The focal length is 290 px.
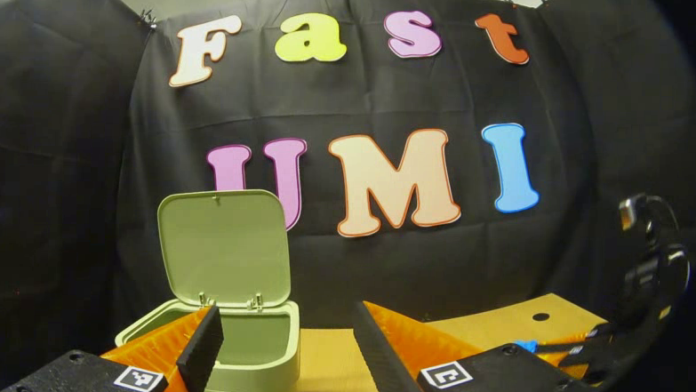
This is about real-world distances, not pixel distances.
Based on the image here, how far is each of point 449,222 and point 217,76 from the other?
0.851 metres

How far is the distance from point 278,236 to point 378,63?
0.672 m

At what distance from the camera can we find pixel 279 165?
0.739 metres

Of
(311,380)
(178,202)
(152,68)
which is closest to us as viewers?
(178,202)

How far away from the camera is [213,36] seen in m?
0.753

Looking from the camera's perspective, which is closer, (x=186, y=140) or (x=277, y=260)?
(x=277, y=260)

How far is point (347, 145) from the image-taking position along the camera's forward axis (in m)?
0.748

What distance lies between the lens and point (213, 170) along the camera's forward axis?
0.747 meters

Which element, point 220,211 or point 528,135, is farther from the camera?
point 528,135

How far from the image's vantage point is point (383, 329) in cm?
11.9

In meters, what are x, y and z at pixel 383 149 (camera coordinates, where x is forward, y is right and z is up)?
(0.751, 0.098, 0.138)

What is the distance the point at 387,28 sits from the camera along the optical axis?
0.774 meters

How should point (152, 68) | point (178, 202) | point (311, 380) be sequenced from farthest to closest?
point (152, 68) → point (311, 380) → point (178, 202)

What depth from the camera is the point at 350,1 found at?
77.7cm

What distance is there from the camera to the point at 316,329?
750mm

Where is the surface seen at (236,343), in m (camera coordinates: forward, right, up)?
(0.377, -0.163, -0.276)

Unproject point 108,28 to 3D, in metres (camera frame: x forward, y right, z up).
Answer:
(0.496, -0.721, 0.603)

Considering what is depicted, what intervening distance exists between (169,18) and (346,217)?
1.107 meters

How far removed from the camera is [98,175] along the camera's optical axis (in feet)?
1.924

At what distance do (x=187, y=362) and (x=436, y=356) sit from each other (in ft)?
0.313

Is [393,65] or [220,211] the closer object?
[220,211]

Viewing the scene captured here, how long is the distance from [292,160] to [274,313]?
1.578ft

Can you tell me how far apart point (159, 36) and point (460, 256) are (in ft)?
4.451
